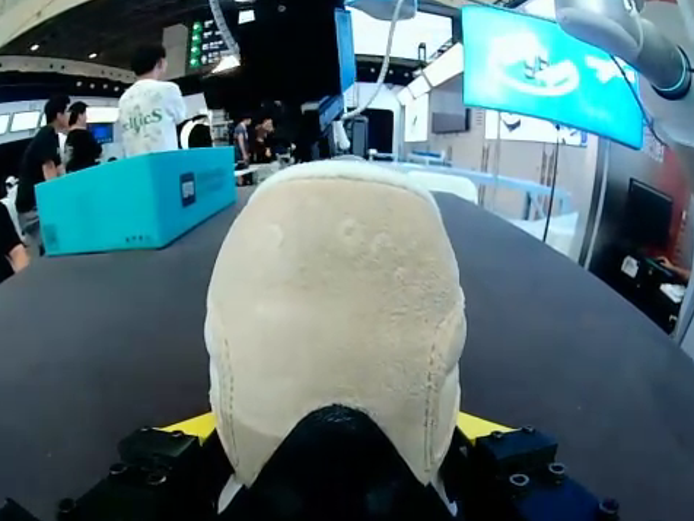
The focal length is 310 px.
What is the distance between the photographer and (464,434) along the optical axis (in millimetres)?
84

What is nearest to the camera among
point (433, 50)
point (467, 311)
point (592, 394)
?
point (592, 394)

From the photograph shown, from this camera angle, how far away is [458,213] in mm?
667

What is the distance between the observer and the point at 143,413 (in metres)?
0.13

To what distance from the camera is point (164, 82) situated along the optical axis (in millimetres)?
1320

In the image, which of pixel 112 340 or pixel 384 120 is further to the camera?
pixel 384 120

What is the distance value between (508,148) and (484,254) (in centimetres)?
434.9

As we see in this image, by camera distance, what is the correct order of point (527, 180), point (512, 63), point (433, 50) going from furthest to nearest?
point (433, 50) → point (527, 180) → point (512, 63)

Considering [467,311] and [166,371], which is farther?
[467,311]

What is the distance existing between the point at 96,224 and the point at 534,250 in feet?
2.31

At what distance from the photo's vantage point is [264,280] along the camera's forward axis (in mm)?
75

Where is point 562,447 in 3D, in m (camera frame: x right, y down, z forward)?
(0.118, 0.096, 0.113)

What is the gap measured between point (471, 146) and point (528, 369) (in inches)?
218.88

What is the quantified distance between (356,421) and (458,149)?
602.6cm

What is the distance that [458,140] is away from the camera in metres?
5.25

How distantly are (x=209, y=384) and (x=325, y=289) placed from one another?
13.1 cm

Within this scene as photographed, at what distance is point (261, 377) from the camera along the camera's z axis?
0.07m

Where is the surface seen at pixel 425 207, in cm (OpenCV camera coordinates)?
(2.1, -1.4, 7.9)

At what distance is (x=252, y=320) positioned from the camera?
0.243 ft

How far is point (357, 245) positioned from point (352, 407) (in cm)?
4.0

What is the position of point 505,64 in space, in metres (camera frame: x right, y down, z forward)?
(0.821, -1.050, 1.224)

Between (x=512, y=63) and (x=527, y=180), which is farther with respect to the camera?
(x=527, y=180)

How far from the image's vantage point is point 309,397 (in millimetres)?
70
